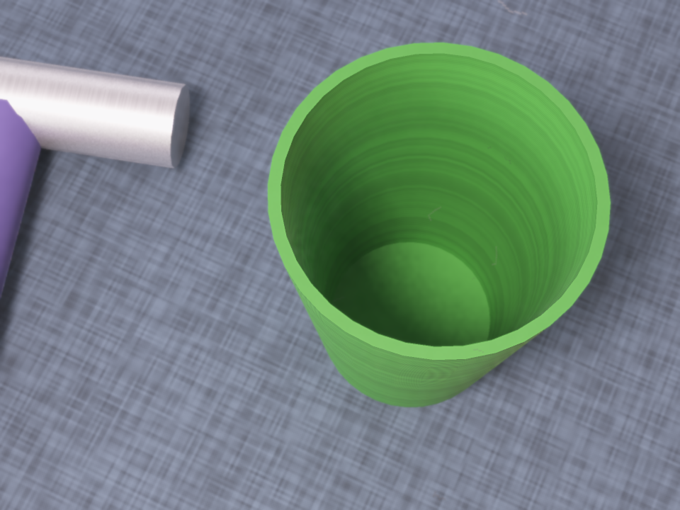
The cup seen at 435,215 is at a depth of 14 in.
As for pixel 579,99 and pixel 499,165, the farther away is pixel 579,99.
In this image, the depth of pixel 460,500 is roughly 14 in.
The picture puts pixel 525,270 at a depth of 13 in.
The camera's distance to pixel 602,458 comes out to 14 in.
